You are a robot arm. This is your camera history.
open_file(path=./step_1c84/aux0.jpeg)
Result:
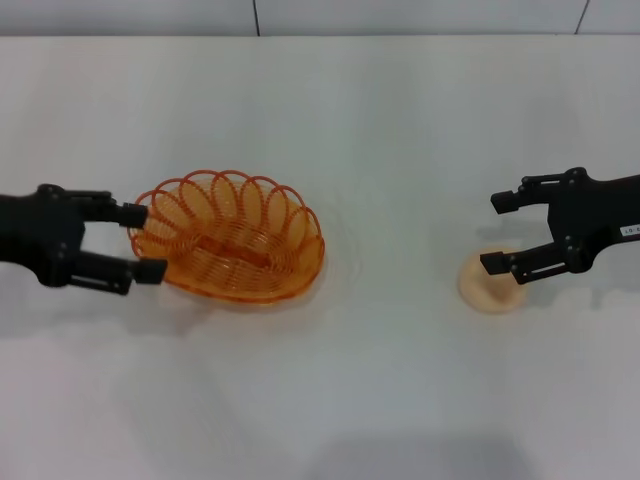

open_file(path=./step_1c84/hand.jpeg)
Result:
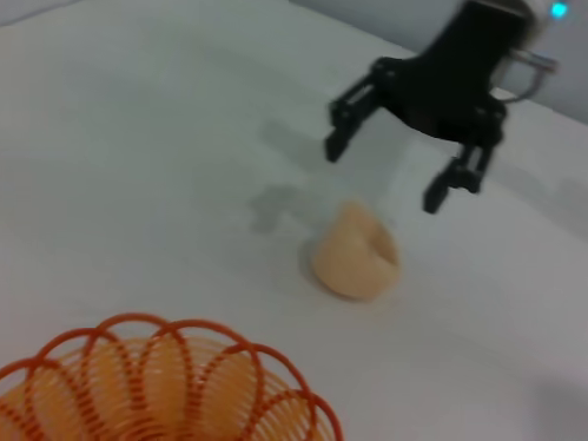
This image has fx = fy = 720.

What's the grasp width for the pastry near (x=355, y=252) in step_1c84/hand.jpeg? roughly 5.0 centimeters
